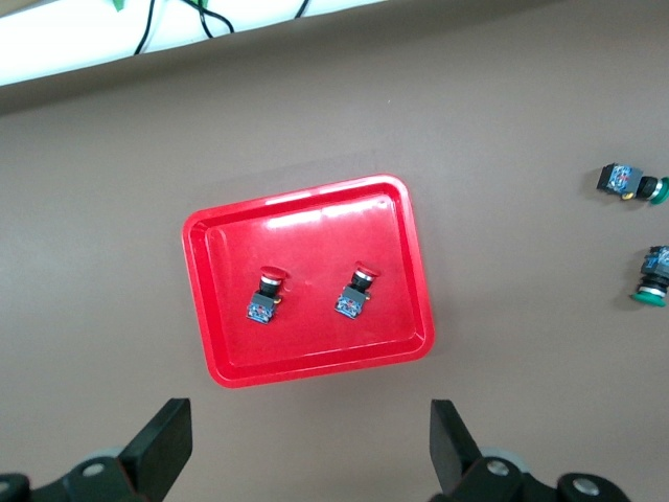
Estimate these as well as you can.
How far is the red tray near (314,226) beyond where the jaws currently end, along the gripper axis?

0.440 m

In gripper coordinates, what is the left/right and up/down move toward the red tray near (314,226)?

left: 0.025 m / up: 0.067 m

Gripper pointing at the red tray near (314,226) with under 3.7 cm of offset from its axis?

no

